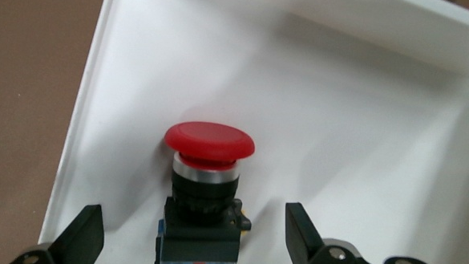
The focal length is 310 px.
Operator: Tell me how to nudge the arm so it's aiming right at the red mushroom cap near <208, 143>. (Unit: inches)
Robot: right by 0.3 and up by 1.7
